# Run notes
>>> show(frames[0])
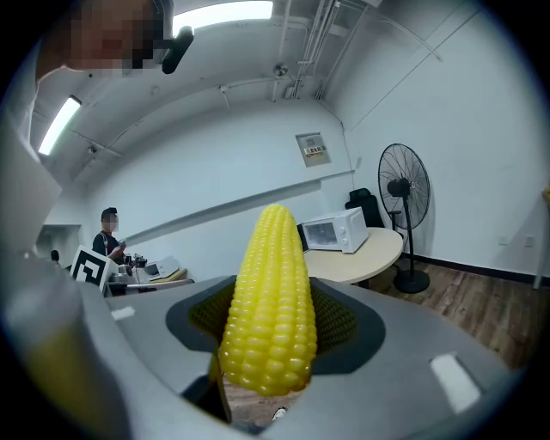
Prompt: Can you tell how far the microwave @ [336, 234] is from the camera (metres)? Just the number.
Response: 0.85

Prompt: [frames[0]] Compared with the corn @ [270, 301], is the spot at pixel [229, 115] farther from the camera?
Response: yes

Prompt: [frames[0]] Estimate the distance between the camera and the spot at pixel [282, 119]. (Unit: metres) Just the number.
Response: 1.81

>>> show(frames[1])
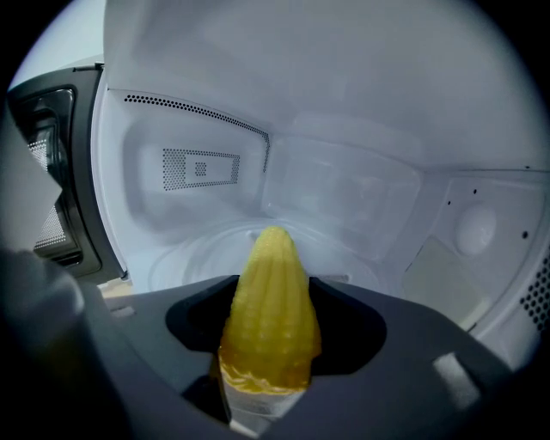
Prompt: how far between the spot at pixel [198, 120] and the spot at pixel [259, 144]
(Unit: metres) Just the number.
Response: 0.14

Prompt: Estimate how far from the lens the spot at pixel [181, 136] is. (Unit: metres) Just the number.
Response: 0.13

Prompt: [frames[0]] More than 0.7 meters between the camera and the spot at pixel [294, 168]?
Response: yes

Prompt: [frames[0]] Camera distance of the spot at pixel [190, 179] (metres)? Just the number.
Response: 1.64

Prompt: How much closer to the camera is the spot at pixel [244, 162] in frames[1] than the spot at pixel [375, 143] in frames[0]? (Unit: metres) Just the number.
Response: 1.14

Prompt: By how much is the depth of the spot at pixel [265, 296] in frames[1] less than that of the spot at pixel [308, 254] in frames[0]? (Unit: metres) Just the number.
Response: 0.95

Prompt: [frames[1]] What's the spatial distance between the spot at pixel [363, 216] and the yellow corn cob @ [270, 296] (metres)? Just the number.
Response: 0.22

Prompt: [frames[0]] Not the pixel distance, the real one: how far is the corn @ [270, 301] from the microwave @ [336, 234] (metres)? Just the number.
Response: 0.90

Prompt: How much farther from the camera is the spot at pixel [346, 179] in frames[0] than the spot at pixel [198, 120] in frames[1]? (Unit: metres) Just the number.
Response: 1.79

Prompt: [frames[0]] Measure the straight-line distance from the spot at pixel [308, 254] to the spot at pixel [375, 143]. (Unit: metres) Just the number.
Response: 1.78

